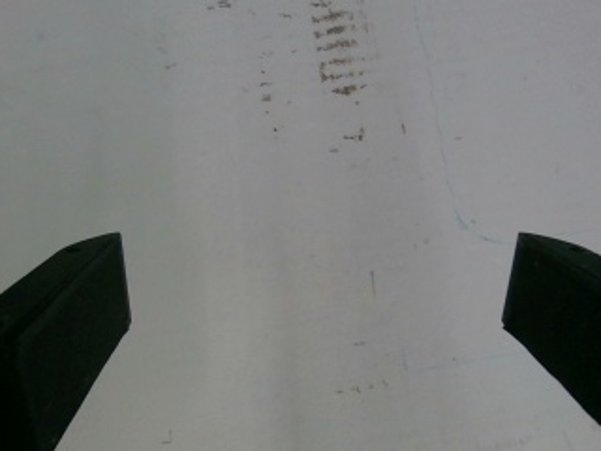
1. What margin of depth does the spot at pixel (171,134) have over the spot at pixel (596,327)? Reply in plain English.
It's 186mm deeper.
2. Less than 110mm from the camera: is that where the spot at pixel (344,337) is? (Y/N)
N
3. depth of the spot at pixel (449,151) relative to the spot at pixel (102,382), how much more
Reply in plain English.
The spot at pixel (449,151) is 48mm farther back.
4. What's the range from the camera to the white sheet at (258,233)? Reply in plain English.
Looks like 260mm.
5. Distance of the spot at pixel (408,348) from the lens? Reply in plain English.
The camera is 262mm from the spot at pixel (408,348).
